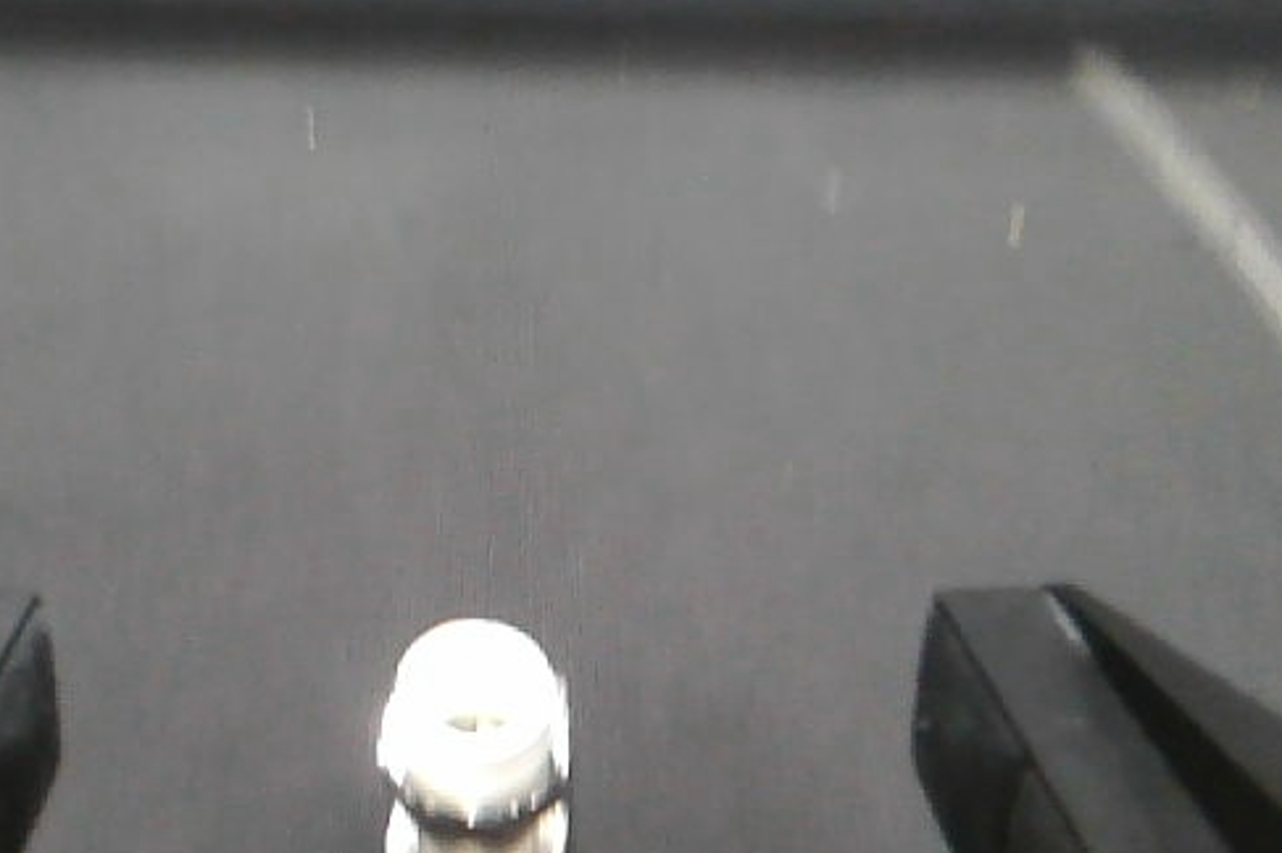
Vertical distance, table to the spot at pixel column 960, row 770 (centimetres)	28.5
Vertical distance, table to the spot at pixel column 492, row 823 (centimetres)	7.7
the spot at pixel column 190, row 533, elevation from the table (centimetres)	0.0
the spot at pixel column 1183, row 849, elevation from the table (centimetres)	29.8
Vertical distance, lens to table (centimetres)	37.1
